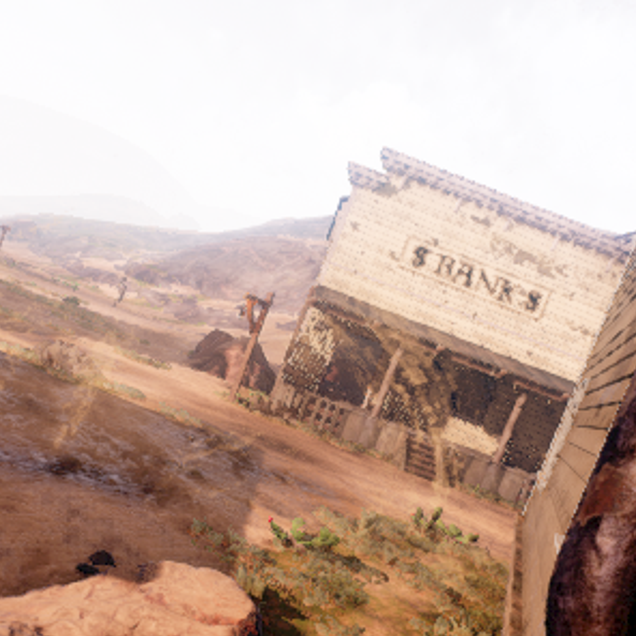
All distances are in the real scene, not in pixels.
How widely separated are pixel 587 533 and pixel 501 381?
22.2 metres

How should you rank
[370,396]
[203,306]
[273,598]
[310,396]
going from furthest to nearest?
[203,306]
[370,396]
[310,396]
[273,598]

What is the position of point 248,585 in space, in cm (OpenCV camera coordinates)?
(-64, 245, 598)

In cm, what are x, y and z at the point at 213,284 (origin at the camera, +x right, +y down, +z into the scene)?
(-910, -254, 6024)

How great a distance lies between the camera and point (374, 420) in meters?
20.5

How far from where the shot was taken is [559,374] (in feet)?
74.4

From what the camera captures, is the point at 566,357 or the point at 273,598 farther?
the point at 566,357

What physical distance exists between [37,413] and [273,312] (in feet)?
136

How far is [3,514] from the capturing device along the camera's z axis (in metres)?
6.20

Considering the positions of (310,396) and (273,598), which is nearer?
(273,598)

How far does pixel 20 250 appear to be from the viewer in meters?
66.7

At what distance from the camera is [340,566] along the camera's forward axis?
818 cm

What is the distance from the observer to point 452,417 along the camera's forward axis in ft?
73.9

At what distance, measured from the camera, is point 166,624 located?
4.63 meters

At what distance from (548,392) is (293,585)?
15355mm

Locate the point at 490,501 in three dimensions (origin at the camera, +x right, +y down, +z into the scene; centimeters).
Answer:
(484, 523, 1889)

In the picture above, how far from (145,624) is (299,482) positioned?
7.94 metres

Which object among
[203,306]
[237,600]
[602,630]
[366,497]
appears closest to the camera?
[602,630]

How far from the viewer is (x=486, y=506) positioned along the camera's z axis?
18.2 meters

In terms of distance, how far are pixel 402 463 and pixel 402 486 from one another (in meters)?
2.58

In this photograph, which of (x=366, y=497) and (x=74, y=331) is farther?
(x=74, y=331)

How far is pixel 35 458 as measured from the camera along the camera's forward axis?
819 centimetres

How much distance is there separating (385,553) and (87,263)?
5770cm
